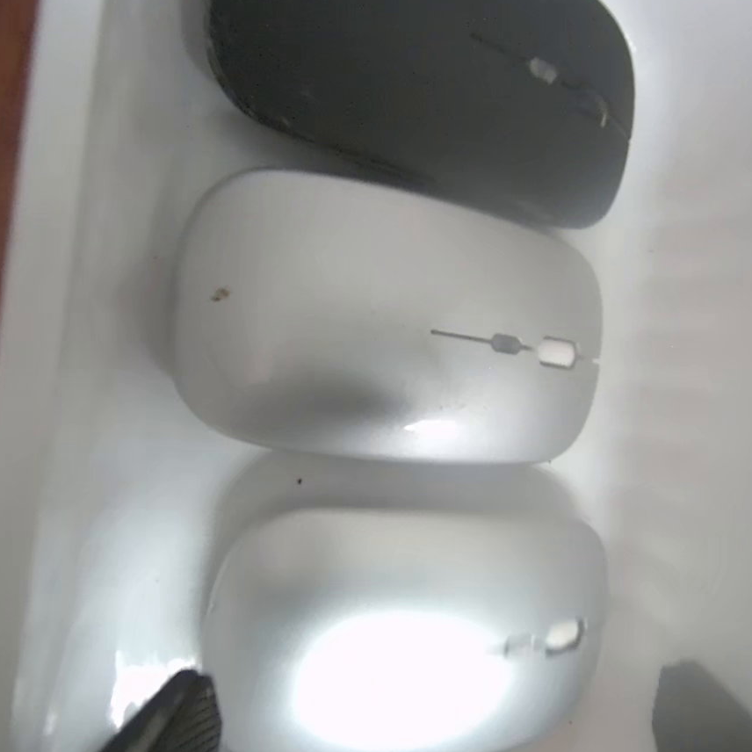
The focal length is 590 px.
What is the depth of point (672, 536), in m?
0.17
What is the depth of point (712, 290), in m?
0.16
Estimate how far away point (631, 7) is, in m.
0.16
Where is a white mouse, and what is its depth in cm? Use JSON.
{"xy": [387, 324], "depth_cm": 12.3}
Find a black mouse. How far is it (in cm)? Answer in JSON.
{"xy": [405, 39], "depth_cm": 12.2}
